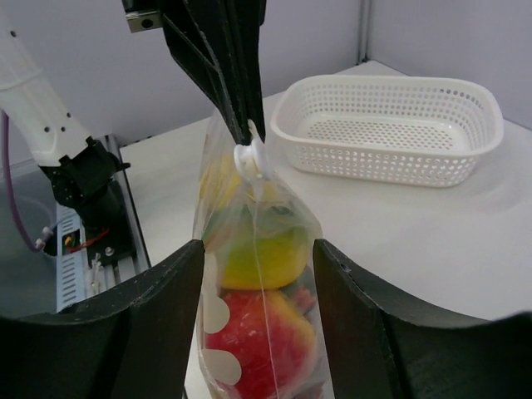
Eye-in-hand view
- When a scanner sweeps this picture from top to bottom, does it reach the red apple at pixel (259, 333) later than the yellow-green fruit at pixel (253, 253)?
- yes
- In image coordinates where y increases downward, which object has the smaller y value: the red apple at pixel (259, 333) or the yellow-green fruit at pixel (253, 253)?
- the yellow-green fruit
